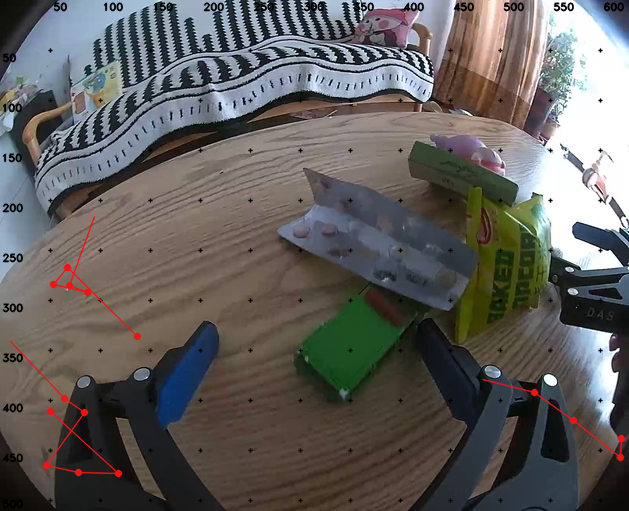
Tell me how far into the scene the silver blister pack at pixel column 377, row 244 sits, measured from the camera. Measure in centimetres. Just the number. 11.1
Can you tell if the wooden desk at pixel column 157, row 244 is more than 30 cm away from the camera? No.
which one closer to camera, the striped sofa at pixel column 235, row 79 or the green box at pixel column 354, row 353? green box
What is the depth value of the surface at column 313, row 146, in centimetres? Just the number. 22.0
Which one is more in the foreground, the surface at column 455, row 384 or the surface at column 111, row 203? surface at column 455, row 384
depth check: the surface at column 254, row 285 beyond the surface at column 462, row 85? No.
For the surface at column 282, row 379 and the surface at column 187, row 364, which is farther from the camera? surface at column 282, row 379
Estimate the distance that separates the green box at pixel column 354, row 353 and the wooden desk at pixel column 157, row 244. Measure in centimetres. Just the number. 15.2
